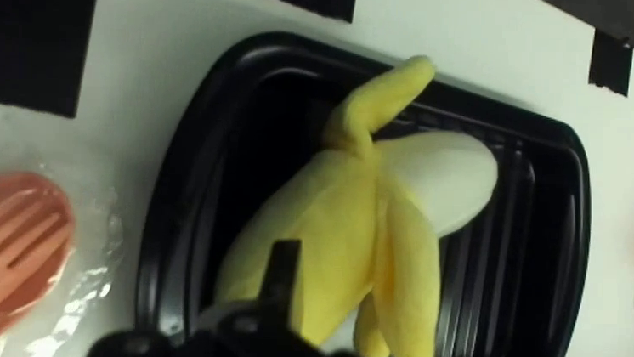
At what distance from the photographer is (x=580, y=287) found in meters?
0.335

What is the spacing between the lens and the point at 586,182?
1.079 feet

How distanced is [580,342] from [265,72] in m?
0.301

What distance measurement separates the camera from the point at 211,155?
0.674 ft

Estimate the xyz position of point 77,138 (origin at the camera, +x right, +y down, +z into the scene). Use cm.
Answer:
(-7.7, -1.3, 20.7)

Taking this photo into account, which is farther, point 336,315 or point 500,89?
point 500,89

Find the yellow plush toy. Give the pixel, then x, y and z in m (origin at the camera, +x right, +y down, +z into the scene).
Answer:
(332, 228), at (0.005, 0.017, 0.208)

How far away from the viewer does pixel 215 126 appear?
0.206 meters

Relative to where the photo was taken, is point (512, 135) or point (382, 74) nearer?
point (382, 74)

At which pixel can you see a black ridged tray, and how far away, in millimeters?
[570, 232], 329 millimeters

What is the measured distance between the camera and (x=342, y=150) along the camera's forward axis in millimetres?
223

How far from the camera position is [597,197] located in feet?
1.290

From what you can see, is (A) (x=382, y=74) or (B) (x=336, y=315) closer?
(B) (x=336, y=315)

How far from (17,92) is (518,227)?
0.836 feet

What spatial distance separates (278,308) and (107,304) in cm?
11.3

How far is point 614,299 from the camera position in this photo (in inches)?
16.56

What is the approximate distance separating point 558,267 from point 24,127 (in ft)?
0.874

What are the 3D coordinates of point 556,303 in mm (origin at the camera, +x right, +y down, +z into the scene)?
(130, 68, 332)

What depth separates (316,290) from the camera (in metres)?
0.205
